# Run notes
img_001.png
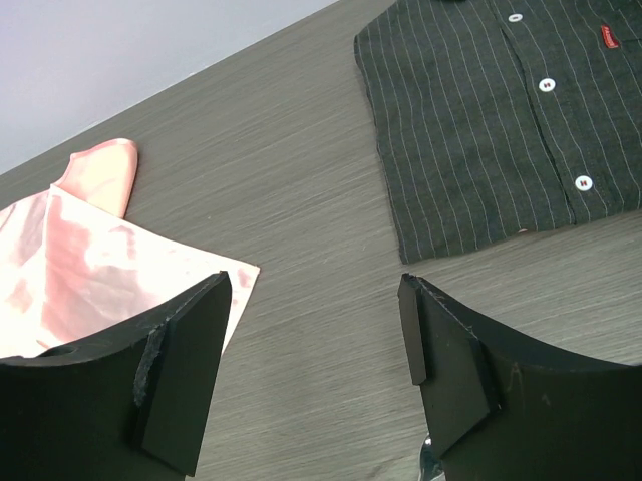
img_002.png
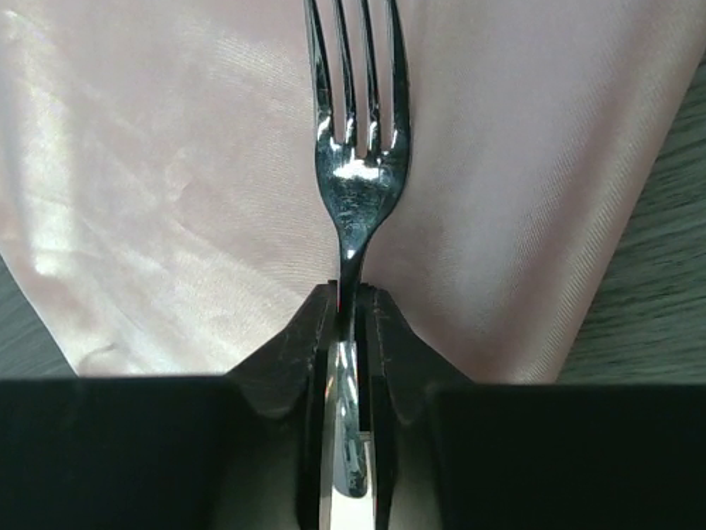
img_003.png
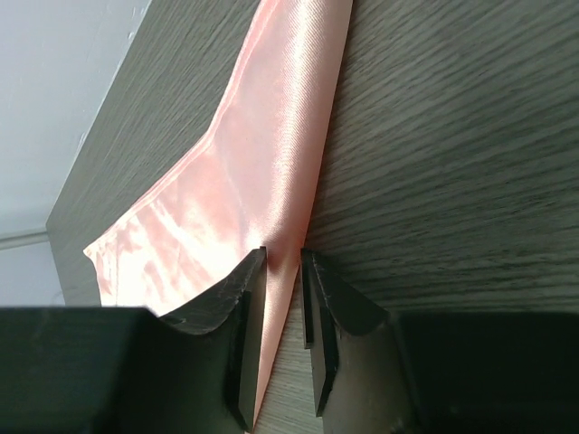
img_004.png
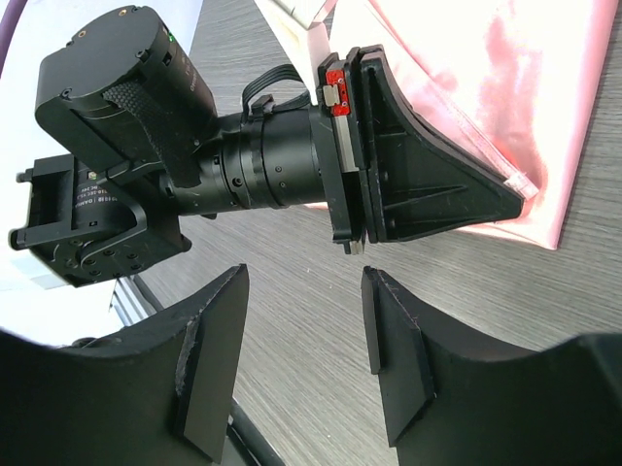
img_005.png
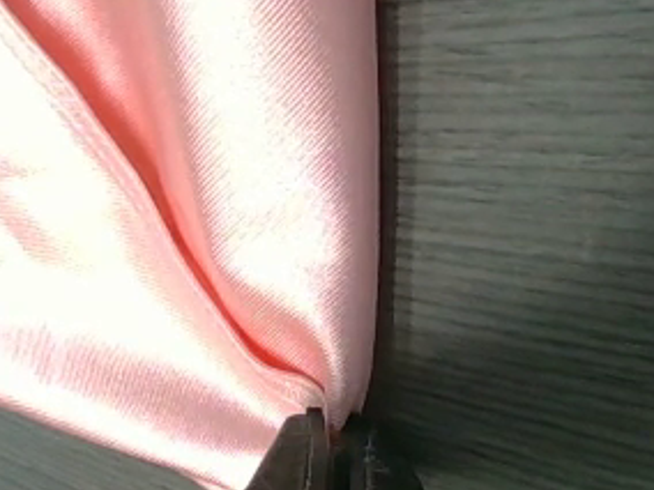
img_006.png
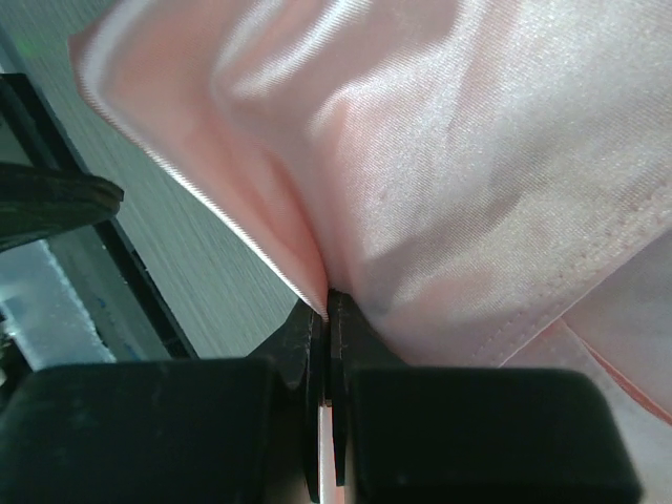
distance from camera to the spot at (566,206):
9.3 cm
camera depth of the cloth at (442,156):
10.6 cm
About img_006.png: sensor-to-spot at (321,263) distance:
14.2 cm
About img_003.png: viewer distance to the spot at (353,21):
11.8 cm
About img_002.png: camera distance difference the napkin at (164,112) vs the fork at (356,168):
4.3 cm
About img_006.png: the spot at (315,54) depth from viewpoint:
11.3 cm
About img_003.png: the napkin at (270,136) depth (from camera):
14.7 cm
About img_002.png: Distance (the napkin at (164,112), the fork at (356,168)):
7.7 cm
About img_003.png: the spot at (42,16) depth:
21.1 cm
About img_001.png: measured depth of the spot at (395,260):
35.6 cm
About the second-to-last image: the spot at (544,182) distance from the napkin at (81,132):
9.1 cm
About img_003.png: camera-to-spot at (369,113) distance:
12.0 cm
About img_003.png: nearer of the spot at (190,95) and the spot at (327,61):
the spot at (327,61)
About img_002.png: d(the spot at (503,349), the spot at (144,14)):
13.6 cm
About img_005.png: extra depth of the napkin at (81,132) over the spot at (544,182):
5.4 cm
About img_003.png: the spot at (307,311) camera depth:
14.7 cm
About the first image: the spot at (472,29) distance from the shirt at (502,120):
10.9 cm
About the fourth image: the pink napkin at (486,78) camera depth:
25.7 cm
